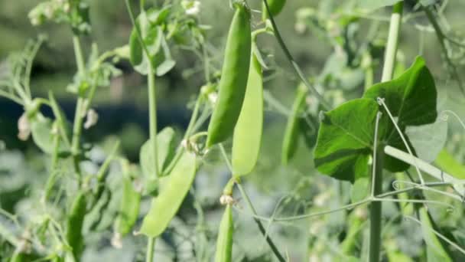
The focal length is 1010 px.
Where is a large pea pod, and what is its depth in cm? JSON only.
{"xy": [250, 122], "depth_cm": 56.2}
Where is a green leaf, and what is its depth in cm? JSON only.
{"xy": [360, 124], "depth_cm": 58.8}
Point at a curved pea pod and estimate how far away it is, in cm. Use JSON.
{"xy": [232, 77], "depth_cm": 53.5}
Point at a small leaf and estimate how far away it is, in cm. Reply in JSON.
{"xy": [160, 151], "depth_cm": 67.6}
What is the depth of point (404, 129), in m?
0.608
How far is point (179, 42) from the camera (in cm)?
71.6
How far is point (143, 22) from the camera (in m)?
0.673
